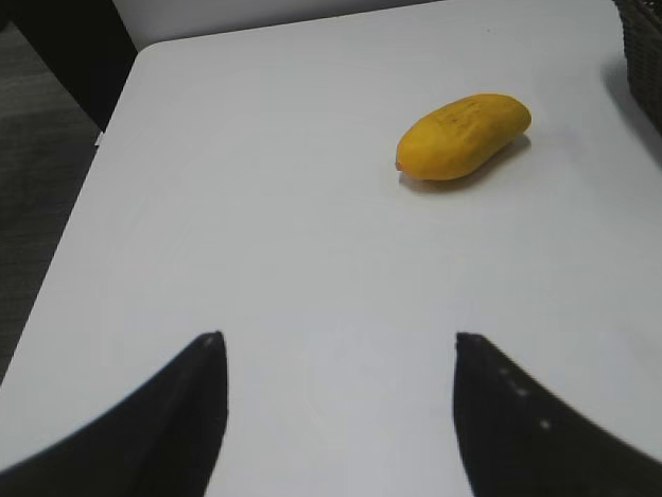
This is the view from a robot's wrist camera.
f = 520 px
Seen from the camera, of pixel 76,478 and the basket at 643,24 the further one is the basket at 643,24.
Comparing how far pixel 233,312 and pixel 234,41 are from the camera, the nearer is pixel 233,312.
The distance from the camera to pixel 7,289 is 53.2 inches.
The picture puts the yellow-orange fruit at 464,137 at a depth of 16.2 inches.
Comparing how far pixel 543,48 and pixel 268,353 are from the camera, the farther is pixel 543,48.
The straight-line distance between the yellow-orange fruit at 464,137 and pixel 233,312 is 8.9 inches.
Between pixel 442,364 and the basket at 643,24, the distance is 11.7 inches.
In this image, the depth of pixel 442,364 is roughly 14.1 inches.
